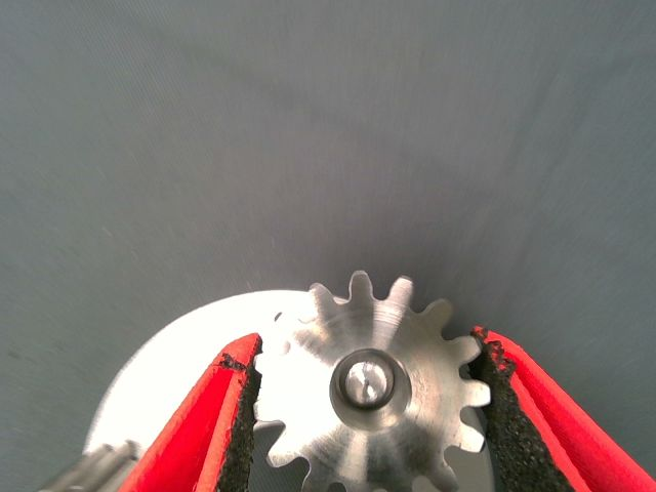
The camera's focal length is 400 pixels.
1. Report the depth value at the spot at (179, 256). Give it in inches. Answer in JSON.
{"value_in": 5.5}
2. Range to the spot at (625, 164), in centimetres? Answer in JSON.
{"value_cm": 14.0}
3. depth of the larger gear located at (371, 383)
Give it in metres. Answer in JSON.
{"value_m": 0.078}
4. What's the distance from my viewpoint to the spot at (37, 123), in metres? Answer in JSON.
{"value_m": 0.140}
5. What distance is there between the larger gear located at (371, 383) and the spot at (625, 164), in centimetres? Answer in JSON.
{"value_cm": 12.9}
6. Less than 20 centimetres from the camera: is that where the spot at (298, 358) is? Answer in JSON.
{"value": true}
